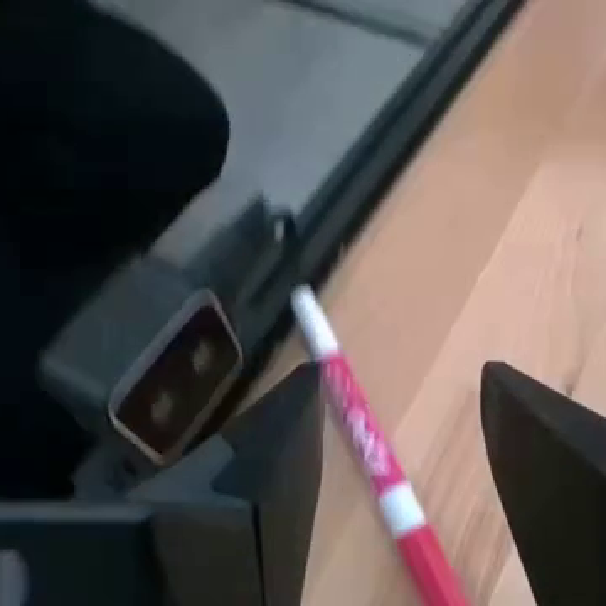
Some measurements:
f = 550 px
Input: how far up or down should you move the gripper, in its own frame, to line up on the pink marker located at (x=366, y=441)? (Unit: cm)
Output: down: 5.5 centimetres
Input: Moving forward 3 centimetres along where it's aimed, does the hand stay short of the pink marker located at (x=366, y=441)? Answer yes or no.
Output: yes
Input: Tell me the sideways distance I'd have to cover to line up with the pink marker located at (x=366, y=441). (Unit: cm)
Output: left: 0.3 centimetres
